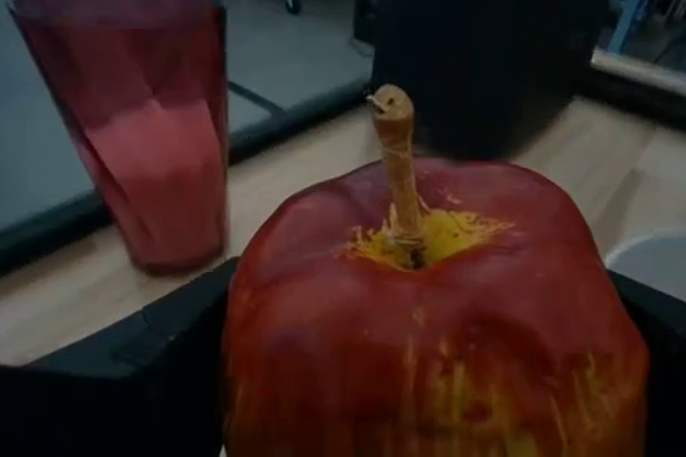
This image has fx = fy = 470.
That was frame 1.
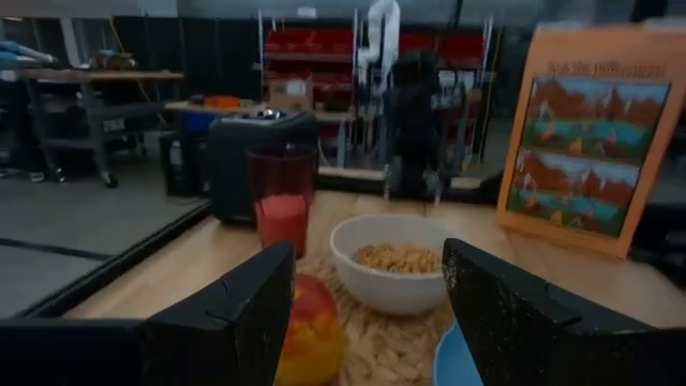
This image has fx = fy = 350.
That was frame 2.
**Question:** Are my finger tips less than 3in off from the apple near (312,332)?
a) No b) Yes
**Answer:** a

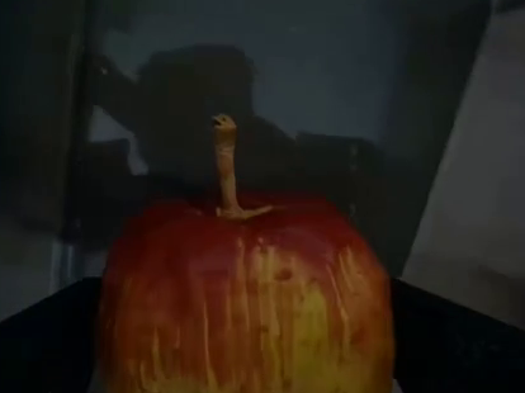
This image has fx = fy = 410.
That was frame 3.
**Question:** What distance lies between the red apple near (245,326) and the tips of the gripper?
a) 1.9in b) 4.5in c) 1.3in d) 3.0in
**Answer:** c

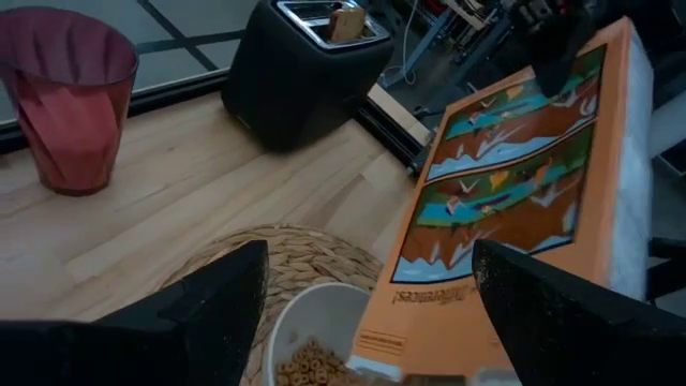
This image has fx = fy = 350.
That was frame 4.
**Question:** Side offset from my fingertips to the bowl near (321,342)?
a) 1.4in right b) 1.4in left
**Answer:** b

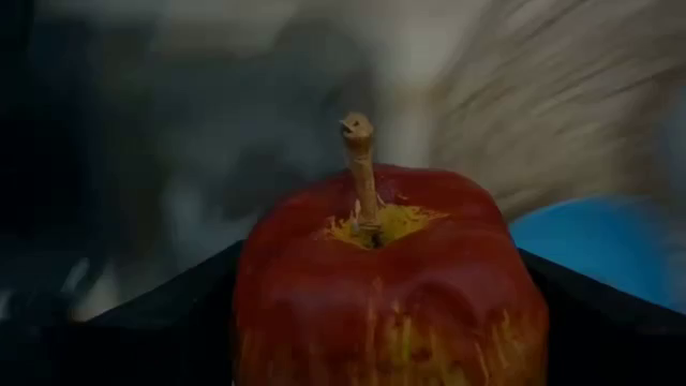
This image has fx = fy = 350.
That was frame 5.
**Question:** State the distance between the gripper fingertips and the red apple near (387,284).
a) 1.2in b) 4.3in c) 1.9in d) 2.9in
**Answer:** c

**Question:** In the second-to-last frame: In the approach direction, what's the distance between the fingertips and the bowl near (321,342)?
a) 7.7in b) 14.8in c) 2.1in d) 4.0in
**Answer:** a

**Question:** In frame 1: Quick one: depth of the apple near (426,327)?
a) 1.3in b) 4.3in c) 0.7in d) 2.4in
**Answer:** d

